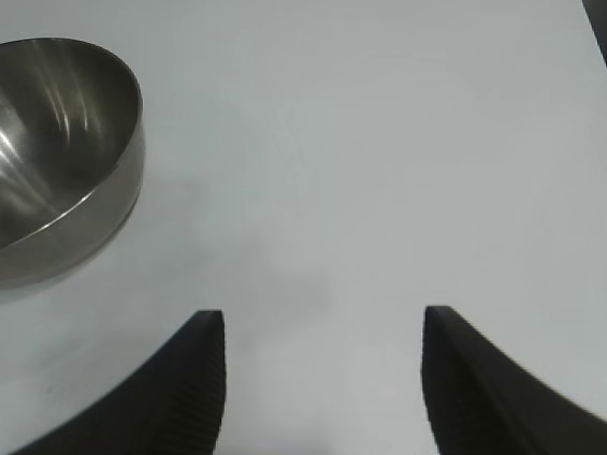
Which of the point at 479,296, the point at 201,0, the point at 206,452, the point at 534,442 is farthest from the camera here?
the point at 201,0

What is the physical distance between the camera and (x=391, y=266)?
15.23 inches

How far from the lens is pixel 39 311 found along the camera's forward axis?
0.38 meters

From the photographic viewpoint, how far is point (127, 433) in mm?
75

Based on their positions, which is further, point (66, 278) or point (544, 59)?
point (544, 59)

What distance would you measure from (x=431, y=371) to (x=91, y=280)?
33.4 cm

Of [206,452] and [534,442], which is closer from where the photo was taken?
[534,442]

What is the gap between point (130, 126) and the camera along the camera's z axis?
41.9 cm

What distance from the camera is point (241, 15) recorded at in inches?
23.59

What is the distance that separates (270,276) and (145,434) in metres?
0.32

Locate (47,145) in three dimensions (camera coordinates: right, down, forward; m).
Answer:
(-0.214, -0.069, 0.467)

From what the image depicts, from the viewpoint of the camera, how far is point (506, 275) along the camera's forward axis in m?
0.38

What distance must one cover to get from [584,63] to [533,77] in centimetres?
5.4

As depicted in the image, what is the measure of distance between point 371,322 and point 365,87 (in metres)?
0.24

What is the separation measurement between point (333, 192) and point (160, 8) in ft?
1.12

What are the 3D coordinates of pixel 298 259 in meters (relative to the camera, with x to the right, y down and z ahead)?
(-0.004, 0.023, 0.396)

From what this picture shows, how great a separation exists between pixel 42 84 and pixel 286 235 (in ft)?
0.78

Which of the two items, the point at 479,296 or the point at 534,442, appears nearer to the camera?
the point at 534,442

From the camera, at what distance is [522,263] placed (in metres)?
0.38

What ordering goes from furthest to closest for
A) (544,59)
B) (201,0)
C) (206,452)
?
(201,0), (544,59), (206,452)

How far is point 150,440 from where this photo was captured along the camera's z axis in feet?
0.24

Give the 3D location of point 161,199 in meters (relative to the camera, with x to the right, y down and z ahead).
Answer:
(-0.113, -0.023, 0.441)

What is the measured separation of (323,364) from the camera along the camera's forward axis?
0.35m
